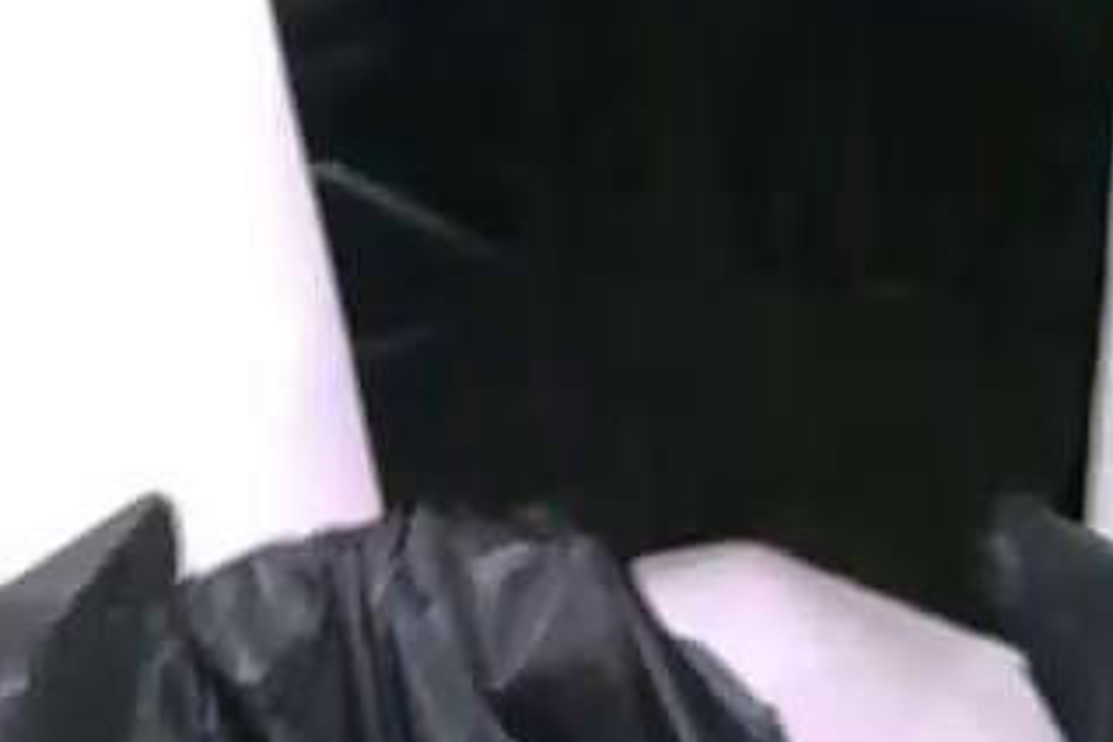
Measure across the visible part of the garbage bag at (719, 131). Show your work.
Real span ≈ 29.6 cm
Edge pixels: (298, 102), (1108, 158)
Apparent span = √((1108 − 298)² + (158 − 102)²) = 812 px
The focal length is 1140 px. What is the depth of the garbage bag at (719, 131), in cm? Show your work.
Depth = focal length × real span / apparent span = 1140 × 29.6 / 812 = 41.6 cm
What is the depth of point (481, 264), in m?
0.475
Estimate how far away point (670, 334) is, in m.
0.472
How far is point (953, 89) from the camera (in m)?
0.390
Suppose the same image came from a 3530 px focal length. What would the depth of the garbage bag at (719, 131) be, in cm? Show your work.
Depth = focal length × real span / apparent span = 3530 × 29.6 / 812 = 128.7 cm
